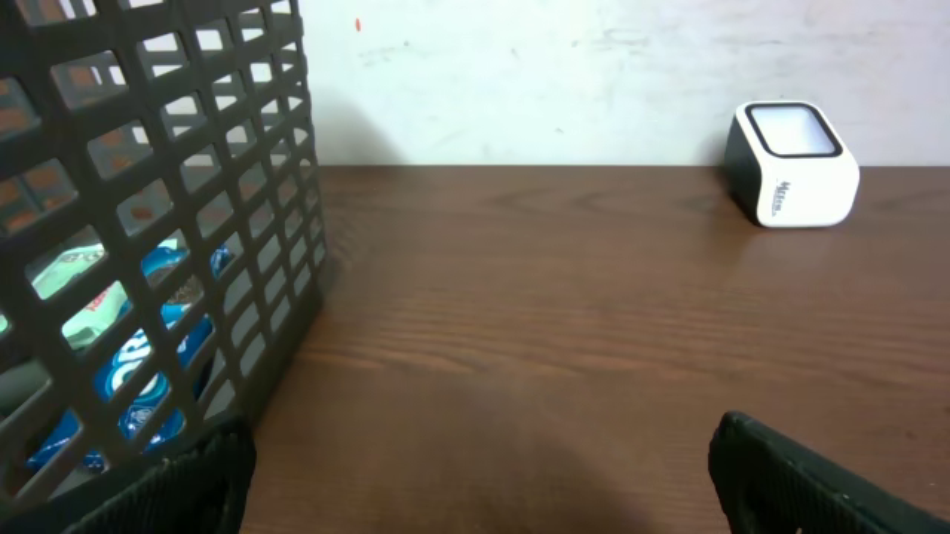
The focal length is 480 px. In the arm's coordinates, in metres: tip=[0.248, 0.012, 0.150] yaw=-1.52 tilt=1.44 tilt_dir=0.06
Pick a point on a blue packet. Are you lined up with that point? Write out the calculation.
Blue packet: at (140, 408)
Spot straight below the gripper: below the picture
Offset right in the picture: about -0.138 m
Offset up in the picture: about 0.068 m
Picture right, in the arm's axes = (cos(yaw), sin(yaw)) = (cos(-1.52), sin(-1.52)) = (0.051, -0.999)
Picture up, in the arm's axes = (-sin(yaw), cos(yaw)) = (0.999, 0.051)
Move = offset right * picture right + offset up * picture up = -0.138 * (0.051, -0.999) + 0.068 * (0.999, 0.051) = (0.061, 0.141) m
New position = tip + move = (0.248, 0.012) + (0.061, 0.141) = (0.309, 0.153) m
Length of the move = sqrt(0.061^2 + 0.141^2) = 0.154 m
Lined up (within 0.02 m)? 0.154 >= 0.02, so no
